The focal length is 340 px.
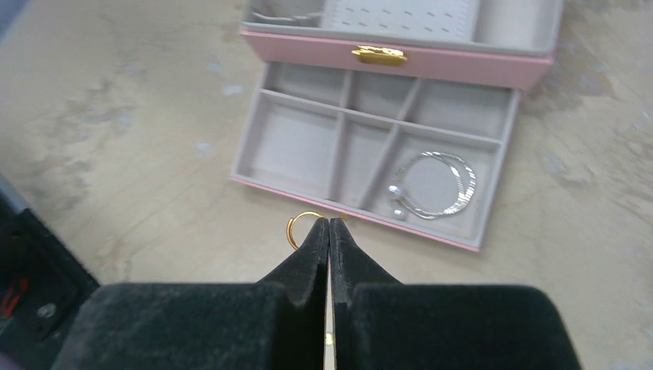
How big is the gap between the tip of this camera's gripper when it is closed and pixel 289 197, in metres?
0.176

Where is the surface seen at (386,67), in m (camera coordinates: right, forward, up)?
(0.043, 0.270, 0.099)

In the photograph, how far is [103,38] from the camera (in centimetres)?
39.8

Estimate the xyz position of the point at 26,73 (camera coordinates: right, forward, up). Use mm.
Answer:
(-385, 416, 147)

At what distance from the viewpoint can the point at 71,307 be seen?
1.129ft

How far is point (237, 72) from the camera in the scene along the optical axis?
0.353 m

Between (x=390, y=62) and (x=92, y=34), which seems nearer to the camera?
(x=390, y=62)

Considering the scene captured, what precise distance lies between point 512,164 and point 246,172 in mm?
239

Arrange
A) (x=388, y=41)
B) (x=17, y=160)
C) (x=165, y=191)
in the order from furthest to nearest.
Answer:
(x=17, y=160)
(x=165, y=191)
(x=388, y=41)

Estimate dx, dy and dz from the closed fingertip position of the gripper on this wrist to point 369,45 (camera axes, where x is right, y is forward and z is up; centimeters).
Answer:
(2.9, 9.6, 12.2)

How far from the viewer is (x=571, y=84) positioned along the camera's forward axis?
0.933 feet

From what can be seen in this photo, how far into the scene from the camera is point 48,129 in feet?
1.299

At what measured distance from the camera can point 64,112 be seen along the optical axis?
1.294ft

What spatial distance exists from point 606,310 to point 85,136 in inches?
21.13

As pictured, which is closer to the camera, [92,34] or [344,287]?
[344,287]

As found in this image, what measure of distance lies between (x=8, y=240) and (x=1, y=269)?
0.096 ft

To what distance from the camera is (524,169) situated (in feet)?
0.926

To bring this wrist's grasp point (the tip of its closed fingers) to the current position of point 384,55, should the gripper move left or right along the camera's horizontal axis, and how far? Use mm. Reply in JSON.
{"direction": "right", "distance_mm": 40}

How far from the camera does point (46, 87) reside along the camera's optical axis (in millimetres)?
406

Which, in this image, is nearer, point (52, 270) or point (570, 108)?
point (570, 108)

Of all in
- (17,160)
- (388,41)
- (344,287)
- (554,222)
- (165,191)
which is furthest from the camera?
(17,160)

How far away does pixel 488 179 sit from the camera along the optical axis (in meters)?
0.269

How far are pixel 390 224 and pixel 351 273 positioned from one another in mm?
191

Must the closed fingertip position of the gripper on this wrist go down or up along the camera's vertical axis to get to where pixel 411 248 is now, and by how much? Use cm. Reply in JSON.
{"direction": "down", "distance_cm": 3.5}

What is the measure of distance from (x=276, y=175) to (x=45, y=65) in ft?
1.137

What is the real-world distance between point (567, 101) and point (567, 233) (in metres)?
0.112

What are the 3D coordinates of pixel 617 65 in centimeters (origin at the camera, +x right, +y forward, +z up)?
(24.1, 27.9, 10.6)
